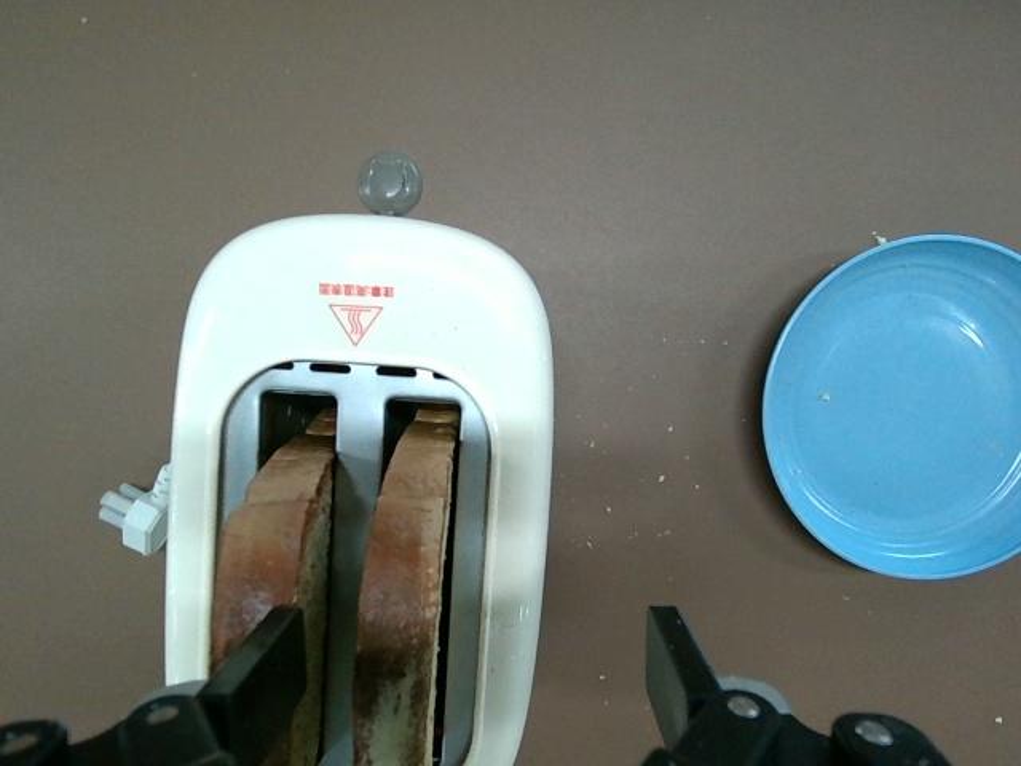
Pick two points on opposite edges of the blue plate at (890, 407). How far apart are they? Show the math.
Physical size ≈ 19.2 cm
Edges: (891, 243), (891, 573)
Size in pixels = 573 − 243 = 330 px
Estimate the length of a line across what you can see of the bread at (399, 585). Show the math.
Physical size ≈ 1.8 cm
Edges: (363, 583), (441, 589)
Size in pixels = √((441 − 363)² + (589 − 583)²) = 78 px
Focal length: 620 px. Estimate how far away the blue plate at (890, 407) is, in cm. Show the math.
Distance = focal length × physical size ÷ size in pixels = 620 × 19.2 ÷ 330 = 36.1 cm
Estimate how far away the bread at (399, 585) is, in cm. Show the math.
Distance = focal length × physical size ÷ size in pixels = 620 × 1.8 ÷ 78 = 14.3 cm
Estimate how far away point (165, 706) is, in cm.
10.5
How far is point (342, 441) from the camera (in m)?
0.208
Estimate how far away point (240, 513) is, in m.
0.161
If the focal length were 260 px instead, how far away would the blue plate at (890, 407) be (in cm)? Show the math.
Distance = focal length × physical size ÷ size in pixels = 260 × 19.2 ÷ 330 = 15.1 cm
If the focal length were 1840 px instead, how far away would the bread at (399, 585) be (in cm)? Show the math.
Distance = focal length × physical size ÷ size in pixels = 1840 × 1.8 ÷ 78 = 42.5 cm
